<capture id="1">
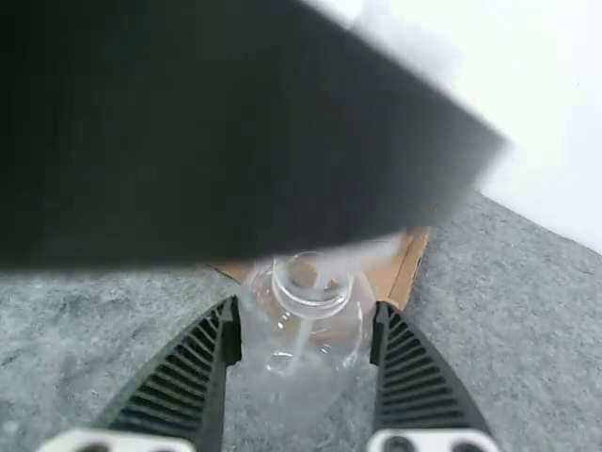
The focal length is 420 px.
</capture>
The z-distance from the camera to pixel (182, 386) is 9.1 centimetres.
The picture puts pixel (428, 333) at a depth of 30.5 centimetres.
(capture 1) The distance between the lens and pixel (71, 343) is 23.7 centimetres.
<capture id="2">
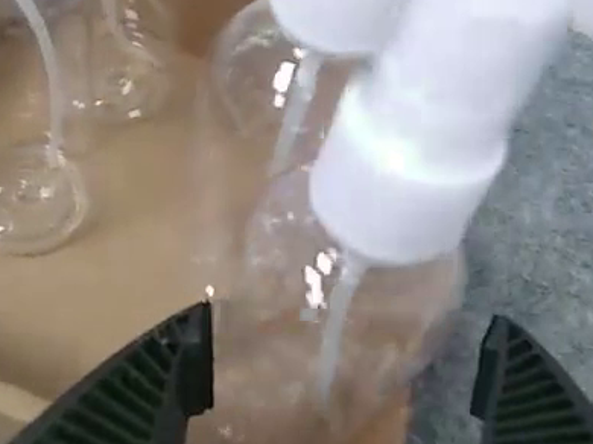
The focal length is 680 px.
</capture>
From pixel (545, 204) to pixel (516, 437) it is 17.6 centimetres.
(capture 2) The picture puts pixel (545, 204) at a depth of 25.7 centimetres.
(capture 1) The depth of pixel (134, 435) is 7.6 centimetres.
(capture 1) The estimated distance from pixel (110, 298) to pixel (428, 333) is 21.4 centimetres.
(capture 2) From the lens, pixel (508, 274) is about 23.6 centimetres away.
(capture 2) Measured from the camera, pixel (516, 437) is 9.6 centimetres away.
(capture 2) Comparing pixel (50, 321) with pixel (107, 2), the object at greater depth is pixel (107, 2).
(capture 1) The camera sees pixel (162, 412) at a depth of 8.5 centimetres.
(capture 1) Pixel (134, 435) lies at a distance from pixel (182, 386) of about 1.6 centimetres.
